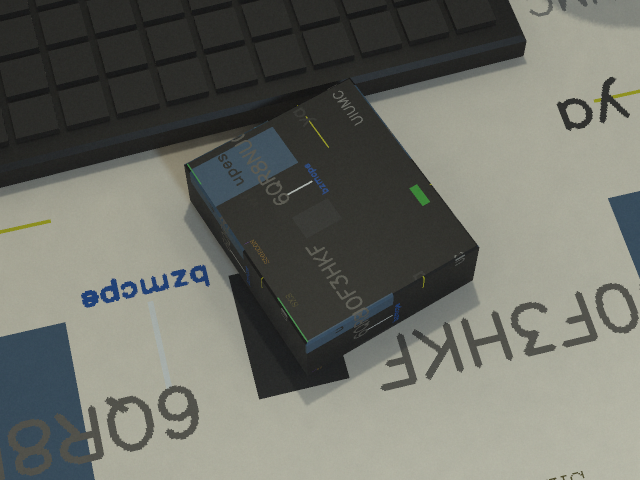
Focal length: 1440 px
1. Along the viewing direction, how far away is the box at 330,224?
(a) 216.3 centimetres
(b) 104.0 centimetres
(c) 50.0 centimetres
c
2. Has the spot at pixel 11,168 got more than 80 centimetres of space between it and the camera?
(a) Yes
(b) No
b
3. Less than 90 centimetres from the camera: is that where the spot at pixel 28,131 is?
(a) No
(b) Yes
b
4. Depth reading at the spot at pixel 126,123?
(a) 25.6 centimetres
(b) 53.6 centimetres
b
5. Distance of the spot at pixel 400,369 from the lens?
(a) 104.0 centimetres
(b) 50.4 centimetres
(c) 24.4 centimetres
b
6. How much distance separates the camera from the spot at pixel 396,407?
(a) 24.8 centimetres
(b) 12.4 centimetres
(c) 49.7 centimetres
c
